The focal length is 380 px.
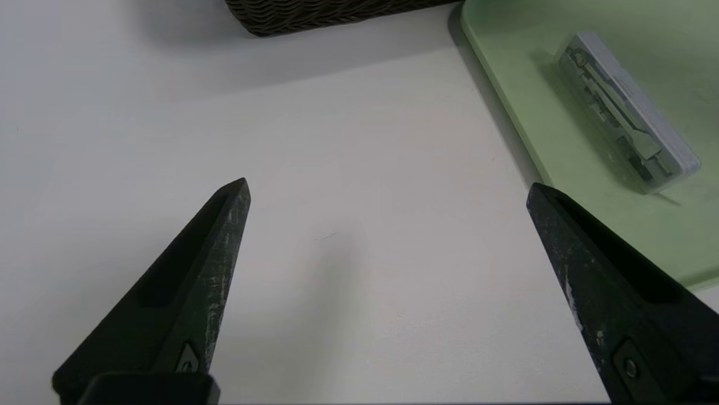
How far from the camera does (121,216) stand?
0.240m

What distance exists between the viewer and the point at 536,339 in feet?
0.698

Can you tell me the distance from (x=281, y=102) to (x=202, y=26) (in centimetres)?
10.9

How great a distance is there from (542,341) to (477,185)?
0.339 ft

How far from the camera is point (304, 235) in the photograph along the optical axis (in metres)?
0.237

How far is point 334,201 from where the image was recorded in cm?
24.7

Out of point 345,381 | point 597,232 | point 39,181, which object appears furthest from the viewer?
point 39,181

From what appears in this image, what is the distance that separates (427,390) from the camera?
0.660 ft

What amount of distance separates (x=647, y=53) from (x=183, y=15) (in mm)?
386

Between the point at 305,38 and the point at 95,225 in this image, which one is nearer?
the point at 95,225

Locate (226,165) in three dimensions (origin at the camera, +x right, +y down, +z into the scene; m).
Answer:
(-0.091, -0.026, 0.257)

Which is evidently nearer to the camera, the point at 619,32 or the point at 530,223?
the point at 530,223

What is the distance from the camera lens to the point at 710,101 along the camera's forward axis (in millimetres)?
282

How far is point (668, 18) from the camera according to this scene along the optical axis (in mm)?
319

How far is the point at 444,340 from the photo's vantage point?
8.35 inches

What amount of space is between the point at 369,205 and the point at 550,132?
14.3cm

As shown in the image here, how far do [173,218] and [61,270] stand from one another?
0.233 feet

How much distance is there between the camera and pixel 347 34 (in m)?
0.311

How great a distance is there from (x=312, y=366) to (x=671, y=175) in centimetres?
24.5

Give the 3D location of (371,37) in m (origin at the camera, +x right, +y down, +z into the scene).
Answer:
(0.010, -0.136, 0.310)

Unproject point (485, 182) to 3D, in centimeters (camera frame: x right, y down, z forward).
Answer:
(8.6, -1.3, 25.5)

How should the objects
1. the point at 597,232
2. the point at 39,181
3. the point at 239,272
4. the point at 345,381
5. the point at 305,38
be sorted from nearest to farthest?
the point at 597,232 → the point at 345,381 → the point at 239,272 → the point at 39,181 → the point at 305,38

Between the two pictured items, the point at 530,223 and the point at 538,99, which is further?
the point at 538,99
